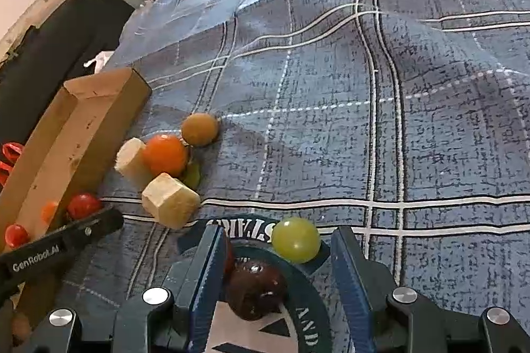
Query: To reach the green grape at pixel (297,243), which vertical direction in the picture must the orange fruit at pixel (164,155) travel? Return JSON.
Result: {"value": "down"}
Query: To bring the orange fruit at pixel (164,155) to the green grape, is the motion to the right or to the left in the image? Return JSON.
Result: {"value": "right"}
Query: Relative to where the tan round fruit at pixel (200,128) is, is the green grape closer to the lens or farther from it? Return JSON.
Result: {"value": "closer"}
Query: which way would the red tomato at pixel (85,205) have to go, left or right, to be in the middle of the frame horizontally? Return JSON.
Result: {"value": "right"}
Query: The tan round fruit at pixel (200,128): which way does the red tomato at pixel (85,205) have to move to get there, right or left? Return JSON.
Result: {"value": "right"}
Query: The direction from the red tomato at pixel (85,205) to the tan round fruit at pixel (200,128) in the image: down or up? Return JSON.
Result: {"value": "up"}
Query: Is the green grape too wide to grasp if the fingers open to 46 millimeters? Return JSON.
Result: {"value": false}
